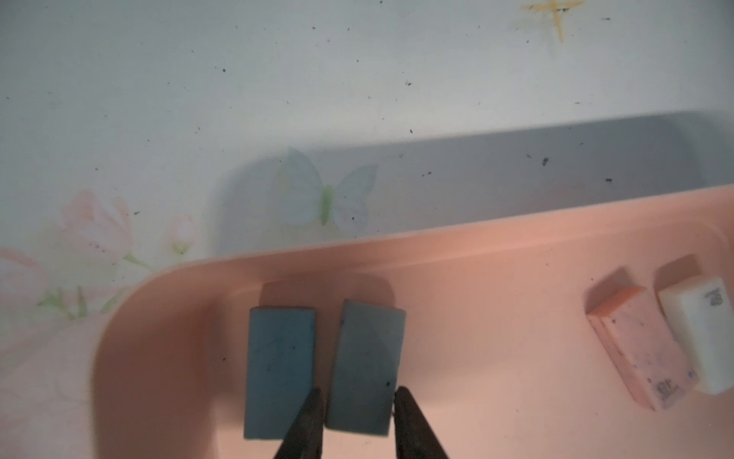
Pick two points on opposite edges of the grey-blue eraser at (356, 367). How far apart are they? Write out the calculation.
Actual size ≈ 2.5 cm
Edges: (333, 363), (397, 374)
Size in the image = √((397 - 333)² + (374 - 363)²) = 65 px
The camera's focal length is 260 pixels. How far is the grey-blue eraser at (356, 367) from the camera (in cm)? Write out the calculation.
Depth = focal length · actual size / size in the image = 260 · 2.5 / 65 = 10.0 cm
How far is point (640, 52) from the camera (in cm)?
12.7
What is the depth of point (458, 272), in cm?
11.2
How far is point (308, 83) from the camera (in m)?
0.113
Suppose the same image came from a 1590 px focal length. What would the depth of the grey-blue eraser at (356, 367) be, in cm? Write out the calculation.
Depth = focal length · actual size / size in the image = 1590 · 2.5 / 65 = 61.2 cm
